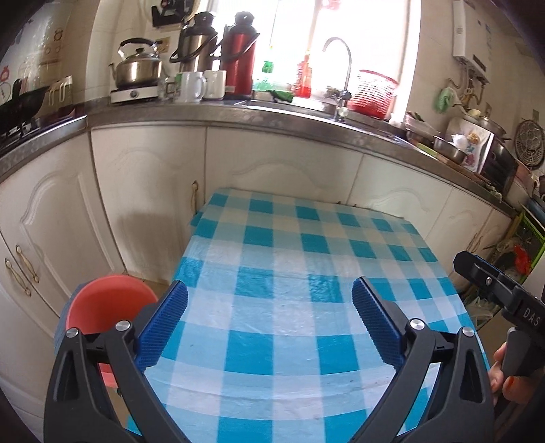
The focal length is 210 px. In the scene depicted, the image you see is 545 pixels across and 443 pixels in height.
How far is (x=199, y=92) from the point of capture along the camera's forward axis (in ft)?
1.621

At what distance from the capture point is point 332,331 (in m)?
0.249

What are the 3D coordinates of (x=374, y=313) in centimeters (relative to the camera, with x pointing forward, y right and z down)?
(8.4, 5.1, 4.3)

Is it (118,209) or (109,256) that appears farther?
(109,256)

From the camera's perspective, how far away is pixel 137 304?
367mm

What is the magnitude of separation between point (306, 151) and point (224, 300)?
390mm

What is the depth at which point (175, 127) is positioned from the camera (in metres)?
0.451

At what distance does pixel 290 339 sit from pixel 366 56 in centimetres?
129.1

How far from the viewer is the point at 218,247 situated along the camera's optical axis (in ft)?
1.159

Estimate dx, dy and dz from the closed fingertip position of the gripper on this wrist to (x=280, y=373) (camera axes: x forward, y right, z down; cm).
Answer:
(6.2, 1.3, 13.7)

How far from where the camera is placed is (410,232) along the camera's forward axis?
1.679ft

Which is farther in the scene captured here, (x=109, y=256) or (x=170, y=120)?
(x=109, y=256)

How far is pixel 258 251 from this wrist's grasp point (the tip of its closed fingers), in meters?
0.233

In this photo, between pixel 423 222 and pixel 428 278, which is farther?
pixel 423 222

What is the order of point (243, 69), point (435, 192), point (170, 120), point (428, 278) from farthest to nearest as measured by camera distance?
point (243, 69) > point (435, 192) > point (170, 120) > point (428, 278)

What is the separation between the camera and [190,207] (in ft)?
1.928

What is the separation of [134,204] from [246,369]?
61.6 cm

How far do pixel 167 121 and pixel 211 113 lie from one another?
128 millimetres

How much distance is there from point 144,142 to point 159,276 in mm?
573

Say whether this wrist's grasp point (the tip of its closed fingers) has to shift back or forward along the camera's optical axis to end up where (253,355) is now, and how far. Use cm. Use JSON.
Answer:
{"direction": "forward", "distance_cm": 7.9}

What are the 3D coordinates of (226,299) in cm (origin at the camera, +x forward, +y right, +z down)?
(27.0, -6.0, 10.6)

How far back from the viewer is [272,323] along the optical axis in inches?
9.88

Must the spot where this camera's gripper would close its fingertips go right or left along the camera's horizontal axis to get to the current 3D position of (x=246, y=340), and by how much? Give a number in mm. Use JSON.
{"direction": "left", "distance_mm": 27}

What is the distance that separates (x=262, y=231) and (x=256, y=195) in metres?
0.148

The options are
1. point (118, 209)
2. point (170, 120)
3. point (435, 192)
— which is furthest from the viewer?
point (118, 209)

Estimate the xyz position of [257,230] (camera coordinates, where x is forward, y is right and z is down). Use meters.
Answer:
(0.412, -0.024, 0.016)

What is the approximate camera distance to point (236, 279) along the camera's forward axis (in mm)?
302
